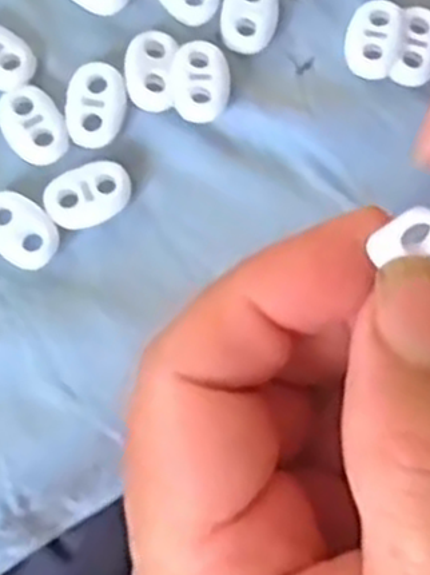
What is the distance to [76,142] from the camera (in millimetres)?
247

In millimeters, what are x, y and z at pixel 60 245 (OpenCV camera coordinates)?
(-39, -11, 244)

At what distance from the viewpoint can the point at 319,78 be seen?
25.7cm

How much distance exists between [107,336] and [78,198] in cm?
3.5

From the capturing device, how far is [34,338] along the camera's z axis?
23.8 cm

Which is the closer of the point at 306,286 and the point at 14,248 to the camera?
the point at 306,286

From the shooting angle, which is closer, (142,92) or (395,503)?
(395,503)

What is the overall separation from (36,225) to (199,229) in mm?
42

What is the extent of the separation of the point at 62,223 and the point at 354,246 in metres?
0.113

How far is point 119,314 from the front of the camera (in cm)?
24.1

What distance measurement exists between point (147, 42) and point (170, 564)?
15.2cm

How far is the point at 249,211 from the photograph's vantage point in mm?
251

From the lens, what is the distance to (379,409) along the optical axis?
0.461 feet

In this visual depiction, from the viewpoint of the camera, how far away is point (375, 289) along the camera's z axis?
0.148 meters

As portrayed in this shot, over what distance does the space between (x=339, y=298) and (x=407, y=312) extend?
0.010 metres

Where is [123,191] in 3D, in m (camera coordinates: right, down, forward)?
(-0.023, -0.025, 0.245)

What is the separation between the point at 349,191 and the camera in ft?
0.824

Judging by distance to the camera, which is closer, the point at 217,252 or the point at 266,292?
the point at 266,292

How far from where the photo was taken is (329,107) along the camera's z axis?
0.828 ft

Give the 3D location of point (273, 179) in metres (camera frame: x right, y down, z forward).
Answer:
(0.015, -0.028, 0.251)
